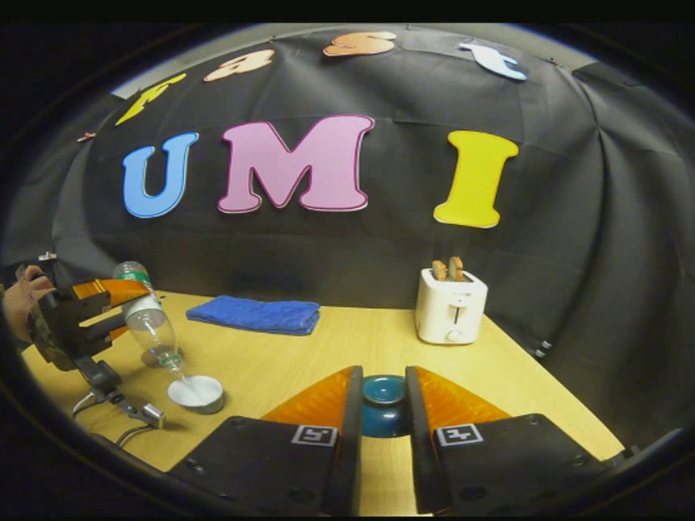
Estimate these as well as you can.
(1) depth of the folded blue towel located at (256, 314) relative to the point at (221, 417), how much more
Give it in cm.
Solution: ~38.1 cm
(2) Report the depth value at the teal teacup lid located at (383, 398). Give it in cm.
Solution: ~11.1 cm
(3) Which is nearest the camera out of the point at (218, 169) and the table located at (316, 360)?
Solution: the table located at (316, 360)
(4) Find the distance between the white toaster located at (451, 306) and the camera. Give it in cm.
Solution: ~46.2 cm
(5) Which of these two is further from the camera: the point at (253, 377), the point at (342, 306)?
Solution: the point at (342, 306)
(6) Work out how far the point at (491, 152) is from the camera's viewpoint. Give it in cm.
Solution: ~49.5 cm
